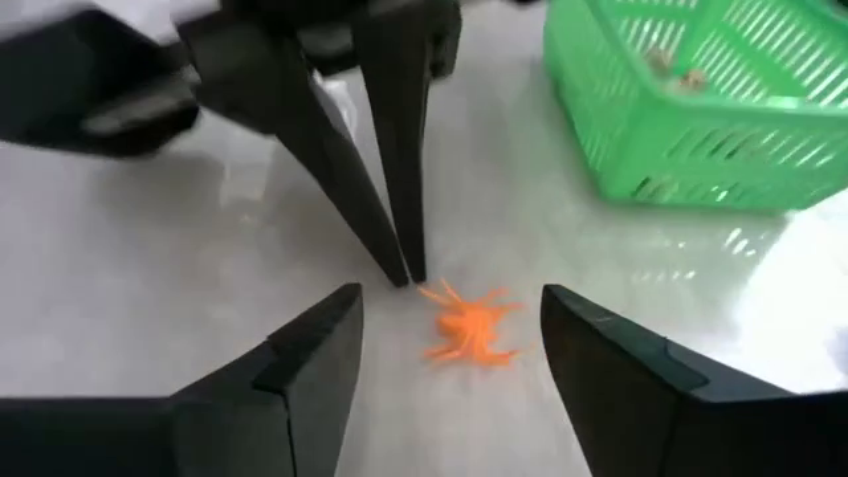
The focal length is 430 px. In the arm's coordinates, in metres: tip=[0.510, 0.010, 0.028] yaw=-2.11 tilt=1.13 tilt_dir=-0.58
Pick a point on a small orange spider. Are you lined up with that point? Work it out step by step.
Small orange spider: at (467, 326)
Spot straight below the gripper: (450, 358)
Gap right in the image ≈ 0.006 m
Gap up in the image ≈ 0.010 m
Image right, in the arm's axes = (cos(yaw), sin(yaw)) = (cos(-2.11), sin(-2.11)) = (-0.513, -0.858)
Image up, in the arm's axes = (-sin(yaw), cos(yaw)) = (0.858, -0.513)
Move = gap right × image right + gap up × image up = 0.006 × (-0.513, -0.858) + 0.010 × (0.858, -0.513) = (0.006, -0.010) m
New position = tip + move = (0.510, 0.010) + (0.006, -0.010) = (0.516, 0.000) m
Length of the move = √(0.006² + (-0.010)²) = 0.012 m
Lined up (within 0.02 m)? 0.012 < 0.02, so yes
